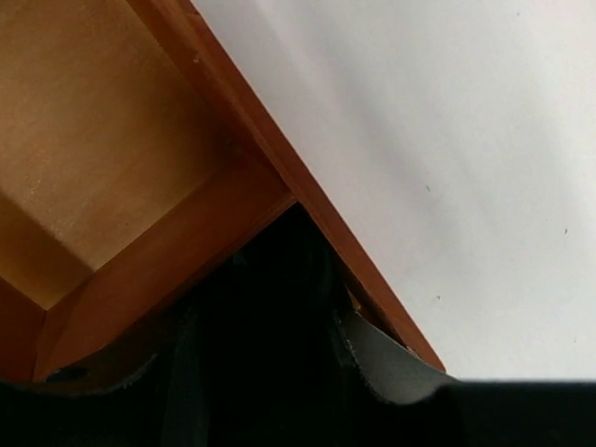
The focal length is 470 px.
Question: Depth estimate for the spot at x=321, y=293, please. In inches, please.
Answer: 4.7 in

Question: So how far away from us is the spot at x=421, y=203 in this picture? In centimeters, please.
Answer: 18.8 cm

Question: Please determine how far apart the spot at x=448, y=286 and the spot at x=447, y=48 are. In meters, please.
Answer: 0.101 m

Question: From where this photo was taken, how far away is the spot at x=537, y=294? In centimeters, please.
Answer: 23.6 cm

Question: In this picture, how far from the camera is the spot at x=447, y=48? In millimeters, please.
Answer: 168 mm

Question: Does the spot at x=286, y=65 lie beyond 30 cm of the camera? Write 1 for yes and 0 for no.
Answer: 0

